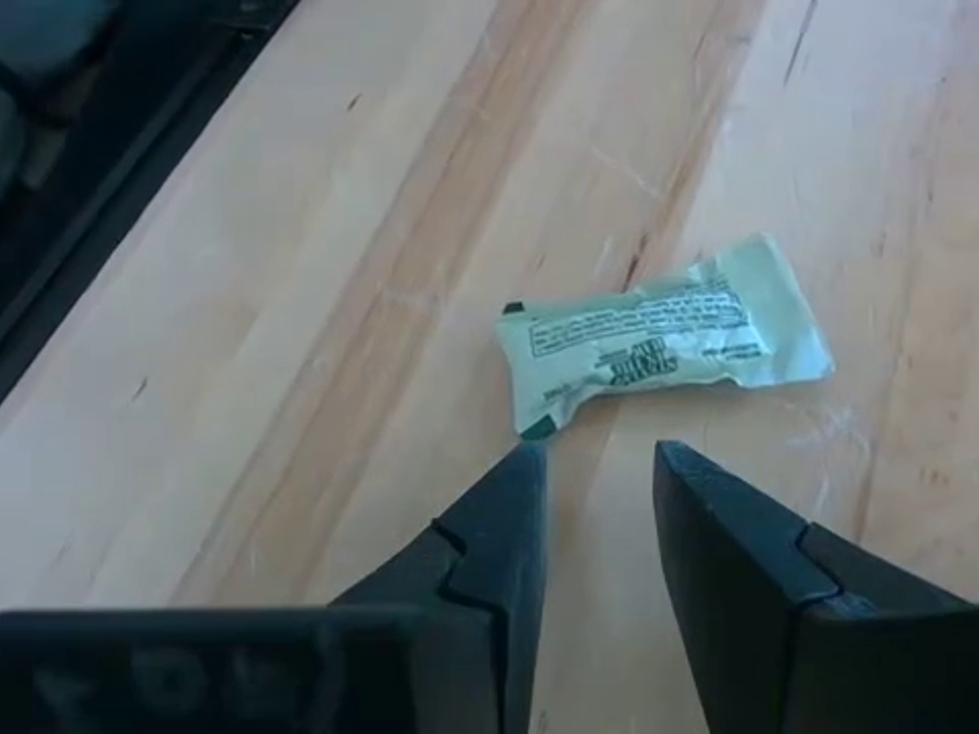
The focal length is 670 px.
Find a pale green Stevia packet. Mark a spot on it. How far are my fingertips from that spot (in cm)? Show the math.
Where the fingertips would meet: pixel (615, 477), depth: about 10.9 cm
Pale green Stevia packet: pixel (710, 325), depth: about 12.2 cm
Ahead = object depth - fingertip depth = 12.2 - 10.9 = 1.3 cm
Right of the fingertips: about 1.9 cm
Down from the fingertips: about -2.6 cm
Straight-line distance = sqrt(ahead^2 + right^2 + down^2) = sqrt(1.3^2 + 1.9^2 + (-2.6)^2) = 3.5 cm
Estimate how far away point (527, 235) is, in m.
0.149
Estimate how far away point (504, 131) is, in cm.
16.5
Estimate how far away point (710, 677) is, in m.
0.081
